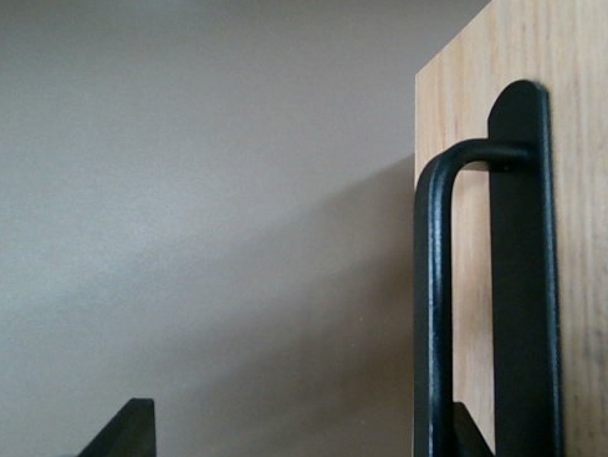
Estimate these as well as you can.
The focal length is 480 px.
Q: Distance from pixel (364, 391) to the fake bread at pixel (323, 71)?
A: I'd need a view that shows the fake bread, and this one doesn't.
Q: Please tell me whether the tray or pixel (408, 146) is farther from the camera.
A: I don't see any tray in this image.
